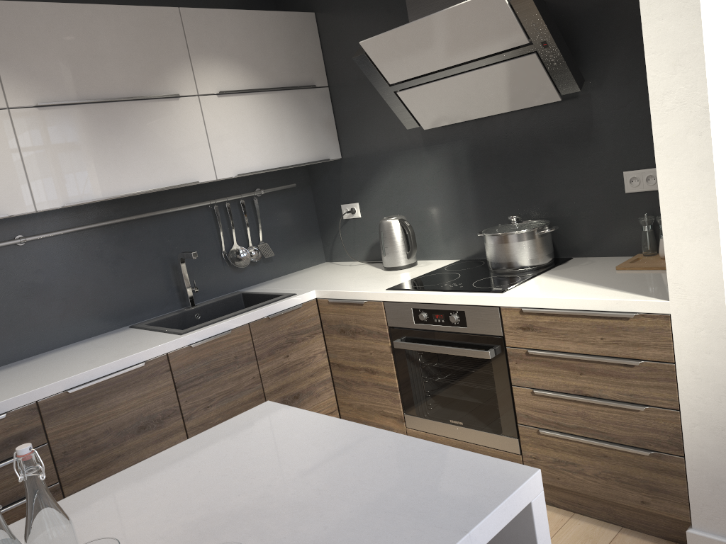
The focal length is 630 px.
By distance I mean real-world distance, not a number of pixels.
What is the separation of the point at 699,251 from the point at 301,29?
2.38 metres

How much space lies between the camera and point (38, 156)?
2.45m

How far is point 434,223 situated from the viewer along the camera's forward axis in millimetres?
3199

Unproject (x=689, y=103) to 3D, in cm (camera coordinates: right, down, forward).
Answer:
(88, -45, 169)

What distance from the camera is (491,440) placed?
2.49 m

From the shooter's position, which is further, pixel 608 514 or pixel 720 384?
pixel 608 514

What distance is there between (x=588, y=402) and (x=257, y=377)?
1415 mm

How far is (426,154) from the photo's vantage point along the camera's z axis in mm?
3125

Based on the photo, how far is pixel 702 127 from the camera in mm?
1683

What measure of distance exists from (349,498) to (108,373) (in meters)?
1.57

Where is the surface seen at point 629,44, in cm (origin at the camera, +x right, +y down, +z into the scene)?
(99, -84, 233)

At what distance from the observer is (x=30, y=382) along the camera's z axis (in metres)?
2.29

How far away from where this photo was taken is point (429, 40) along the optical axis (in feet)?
8.30

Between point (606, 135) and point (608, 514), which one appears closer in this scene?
point (608, 514)

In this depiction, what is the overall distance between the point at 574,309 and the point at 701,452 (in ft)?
1.85

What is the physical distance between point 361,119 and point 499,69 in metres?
1.04

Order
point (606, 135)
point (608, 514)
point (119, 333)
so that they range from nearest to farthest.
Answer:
point (608, 514) → point (606, 135) → point (119, 333)

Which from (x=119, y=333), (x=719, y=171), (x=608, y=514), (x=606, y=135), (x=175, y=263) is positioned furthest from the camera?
(x=175, y=263)

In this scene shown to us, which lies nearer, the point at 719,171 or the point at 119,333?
the point at 719,171

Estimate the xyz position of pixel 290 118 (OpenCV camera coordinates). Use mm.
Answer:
(-382, -806, 3302)

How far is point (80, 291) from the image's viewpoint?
9.42ft

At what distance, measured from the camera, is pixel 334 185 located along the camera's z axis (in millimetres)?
3653

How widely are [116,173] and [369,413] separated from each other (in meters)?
1.57
